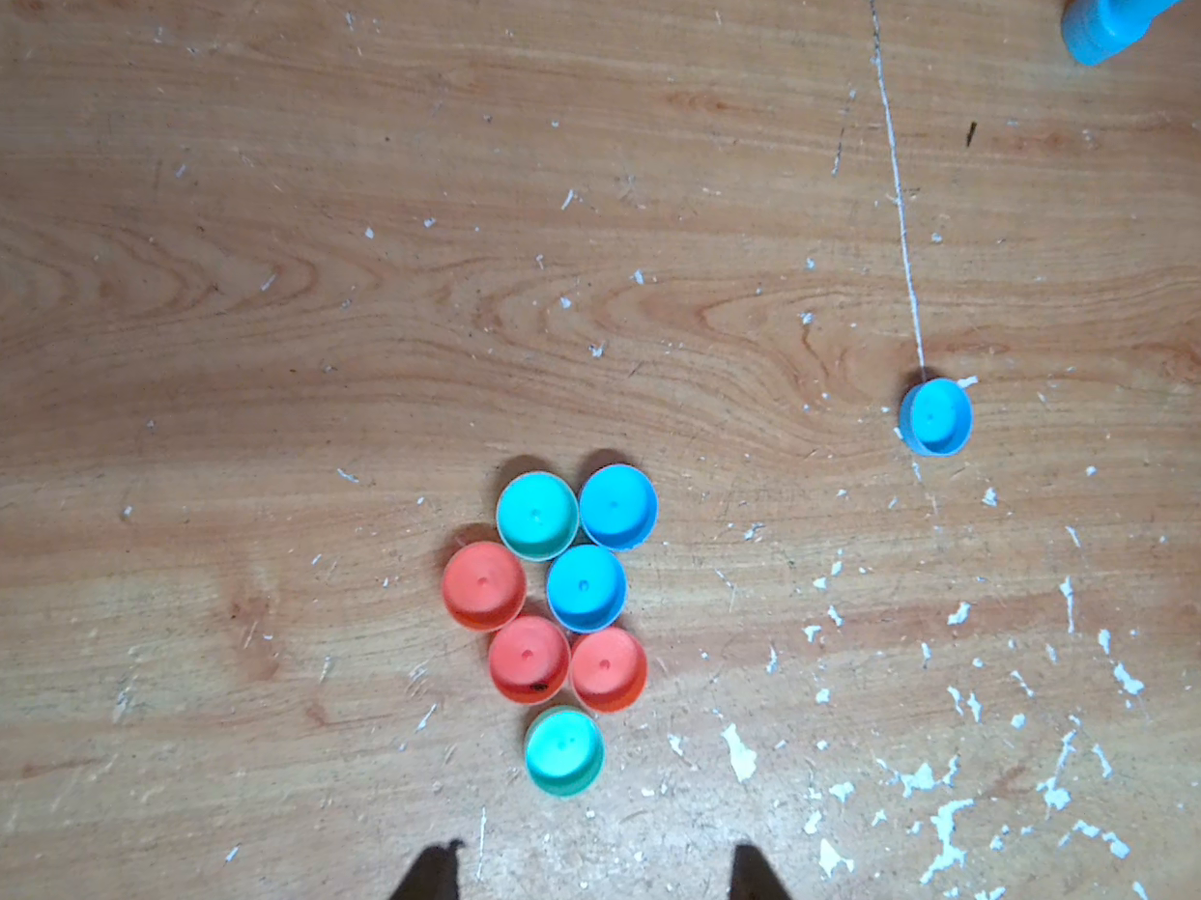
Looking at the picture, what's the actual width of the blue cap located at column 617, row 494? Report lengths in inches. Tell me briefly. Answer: roughly 1.0 inches
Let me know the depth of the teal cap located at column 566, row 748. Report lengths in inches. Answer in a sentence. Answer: It's roughly 8.5 inches from the lens.
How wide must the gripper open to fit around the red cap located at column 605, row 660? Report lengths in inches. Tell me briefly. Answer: Roughly 1.0 inches.
